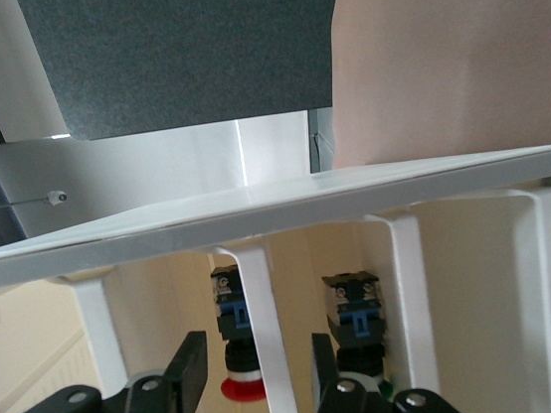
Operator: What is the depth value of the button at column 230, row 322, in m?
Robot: 0.221 m
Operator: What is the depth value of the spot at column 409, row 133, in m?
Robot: 0.358 m
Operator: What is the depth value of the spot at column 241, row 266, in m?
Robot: 0.161 m
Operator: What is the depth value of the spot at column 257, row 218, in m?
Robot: 0.153 m
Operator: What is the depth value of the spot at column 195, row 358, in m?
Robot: 0.143 m
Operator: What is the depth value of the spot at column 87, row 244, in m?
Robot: 0.151 m
